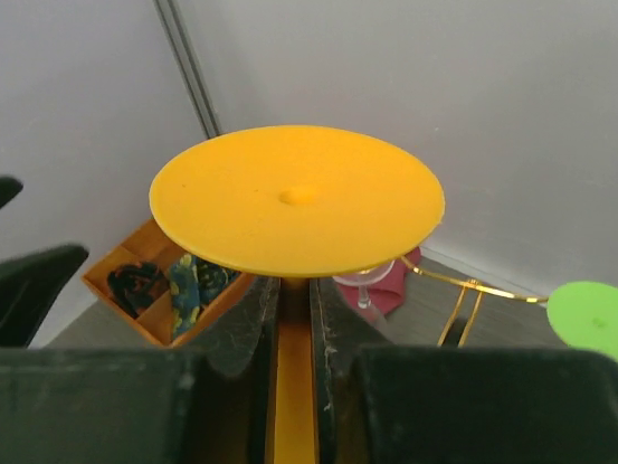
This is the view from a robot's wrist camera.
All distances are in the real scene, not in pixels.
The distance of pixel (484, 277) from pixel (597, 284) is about 33.0 centimeters.
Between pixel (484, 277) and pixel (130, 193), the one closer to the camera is pixel (484, 277).
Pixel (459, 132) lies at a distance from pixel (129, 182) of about 59.2 centimeters.
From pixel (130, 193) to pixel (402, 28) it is 57.5 centimeters.
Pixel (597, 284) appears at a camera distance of 36.5 centimeters.
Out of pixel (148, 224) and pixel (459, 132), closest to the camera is pixel (459, 132).
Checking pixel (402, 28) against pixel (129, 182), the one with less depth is pixel (402, 28).
